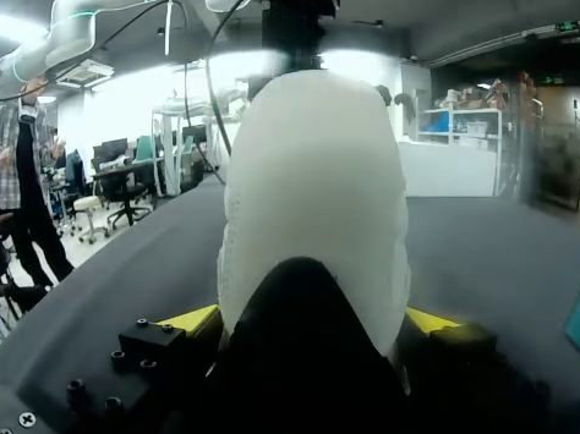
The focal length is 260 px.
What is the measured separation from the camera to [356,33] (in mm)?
3868

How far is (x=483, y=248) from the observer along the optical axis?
0.693 feet

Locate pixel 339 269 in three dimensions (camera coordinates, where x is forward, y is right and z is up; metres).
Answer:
(0.072, 0.014, -0.015)

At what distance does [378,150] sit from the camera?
70 millimetres

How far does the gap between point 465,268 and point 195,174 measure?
3946 millimetres

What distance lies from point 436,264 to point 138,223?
38.9 cm

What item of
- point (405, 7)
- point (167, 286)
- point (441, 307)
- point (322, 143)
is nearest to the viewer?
point (322, 143)

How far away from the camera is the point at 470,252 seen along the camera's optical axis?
8.17 inches

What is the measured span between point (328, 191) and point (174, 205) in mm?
430

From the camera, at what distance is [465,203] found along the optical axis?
0.38m

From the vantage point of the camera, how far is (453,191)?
1.408 feet

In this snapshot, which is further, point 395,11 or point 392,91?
point 392,91

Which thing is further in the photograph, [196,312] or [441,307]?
[441,307]

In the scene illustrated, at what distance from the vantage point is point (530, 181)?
7.453ft

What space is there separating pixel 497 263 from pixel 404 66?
211.83 inches

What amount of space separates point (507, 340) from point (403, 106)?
512.5 centimetres

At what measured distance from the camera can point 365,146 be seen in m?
0.07

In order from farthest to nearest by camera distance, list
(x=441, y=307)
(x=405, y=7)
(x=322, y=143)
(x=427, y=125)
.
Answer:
(x=427, y=125)
(x=405, y=7)
(x=441, y=307)
(x=322, y=143)

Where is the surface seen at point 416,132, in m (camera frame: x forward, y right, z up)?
(4.363, 2.409, 1.644)

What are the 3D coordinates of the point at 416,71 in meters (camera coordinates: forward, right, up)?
(4.140, 2.479, 2.957)

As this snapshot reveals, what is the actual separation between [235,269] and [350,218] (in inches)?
1.51

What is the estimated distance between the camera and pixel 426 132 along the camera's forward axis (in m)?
4.19

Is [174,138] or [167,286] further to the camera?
[174,138]
